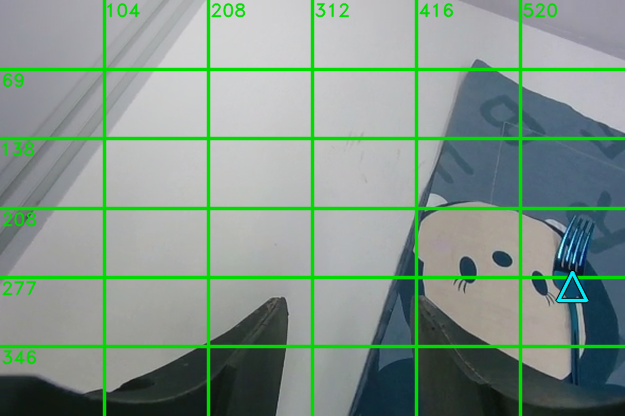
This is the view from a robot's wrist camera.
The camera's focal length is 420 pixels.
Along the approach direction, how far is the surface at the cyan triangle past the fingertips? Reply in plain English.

About 9.6 cm.

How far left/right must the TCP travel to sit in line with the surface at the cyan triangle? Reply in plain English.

Looks like 16.5 cm to the right.

